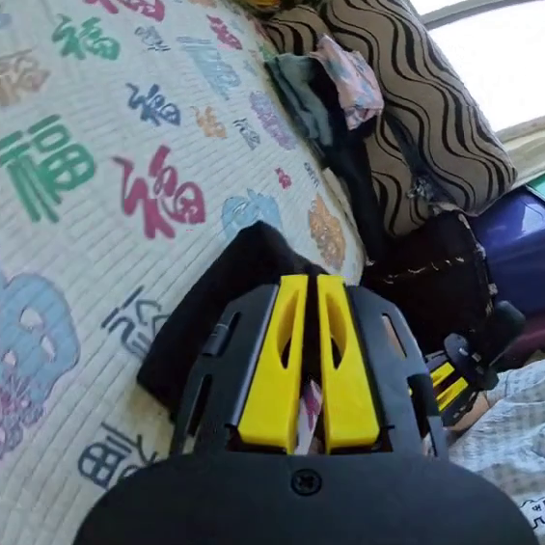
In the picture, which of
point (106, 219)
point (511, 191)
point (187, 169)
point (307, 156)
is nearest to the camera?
point (106, 219)

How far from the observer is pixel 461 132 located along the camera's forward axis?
75.1 centimetres

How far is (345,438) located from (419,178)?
110.3 centimetres

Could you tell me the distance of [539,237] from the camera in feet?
1.927

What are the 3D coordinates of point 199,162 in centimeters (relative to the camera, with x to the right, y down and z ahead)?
(-10.3, -14.8, 34.8)

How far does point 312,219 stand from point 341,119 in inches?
14.02

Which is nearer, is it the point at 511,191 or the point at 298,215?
the point at 298,215

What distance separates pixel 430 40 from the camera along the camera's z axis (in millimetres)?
665

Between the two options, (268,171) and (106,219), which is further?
(268,171)

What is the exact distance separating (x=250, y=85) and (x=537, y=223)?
979 mm

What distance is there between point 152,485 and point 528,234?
3.419 feet

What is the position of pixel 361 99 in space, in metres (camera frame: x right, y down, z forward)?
(0.235, -0.489, 0.641)

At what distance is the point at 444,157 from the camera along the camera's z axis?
0.817 meters

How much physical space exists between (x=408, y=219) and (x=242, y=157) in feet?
2.643

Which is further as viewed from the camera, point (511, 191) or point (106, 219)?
point (511, 191)

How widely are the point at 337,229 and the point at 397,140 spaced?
0.535 meters

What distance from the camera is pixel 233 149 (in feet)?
1.369

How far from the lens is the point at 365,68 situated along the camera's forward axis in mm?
669

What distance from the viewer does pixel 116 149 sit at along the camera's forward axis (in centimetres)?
25.5

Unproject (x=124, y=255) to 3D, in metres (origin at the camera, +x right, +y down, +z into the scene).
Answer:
(-0.143, -0.016, 0.243)

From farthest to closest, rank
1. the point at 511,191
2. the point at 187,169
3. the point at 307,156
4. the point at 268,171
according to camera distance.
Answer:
the point at 511,191 → the point at 307,156 → the point at 268,171 → the point at 187,169

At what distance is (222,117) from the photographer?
0.416 m

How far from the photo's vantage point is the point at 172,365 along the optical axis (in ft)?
0.758
